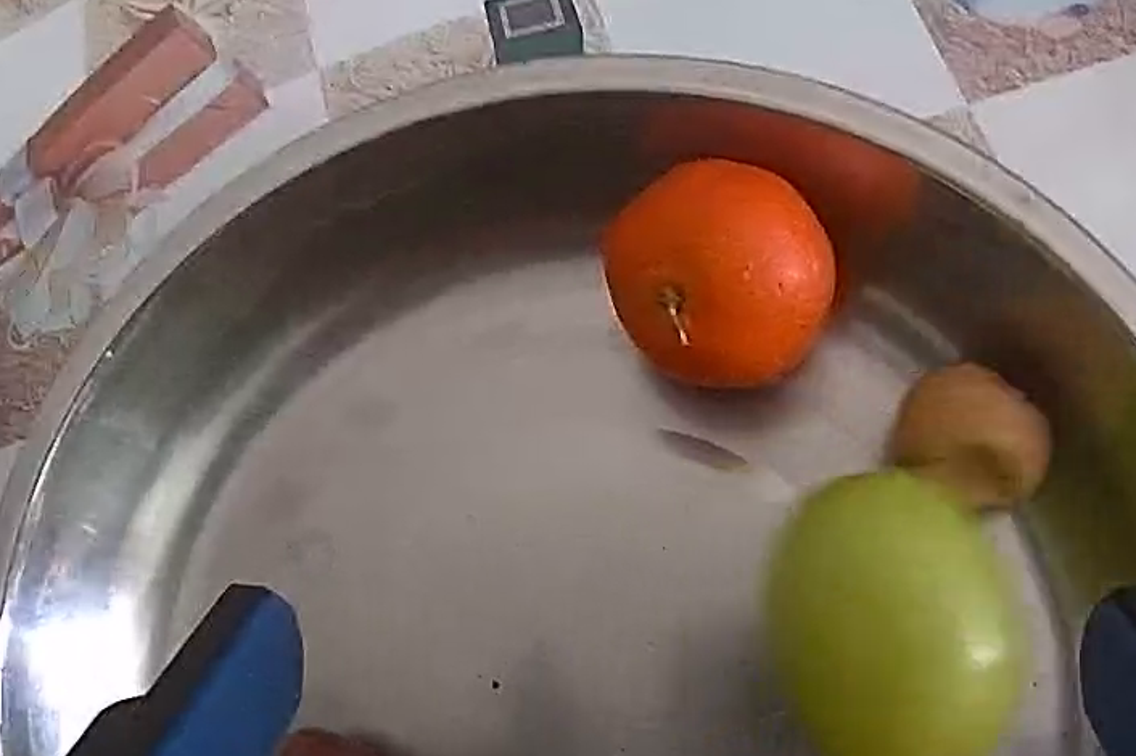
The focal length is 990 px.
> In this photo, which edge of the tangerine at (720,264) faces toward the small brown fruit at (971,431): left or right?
right
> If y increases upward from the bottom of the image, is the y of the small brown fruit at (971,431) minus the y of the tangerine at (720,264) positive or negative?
negative
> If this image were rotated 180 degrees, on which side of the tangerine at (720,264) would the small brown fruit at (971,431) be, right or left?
left
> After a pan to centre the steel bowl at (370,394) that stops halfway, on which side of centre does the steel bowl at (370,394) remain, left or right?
left
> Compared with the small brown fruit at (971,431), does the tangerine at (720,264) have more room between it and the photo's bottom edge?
yes
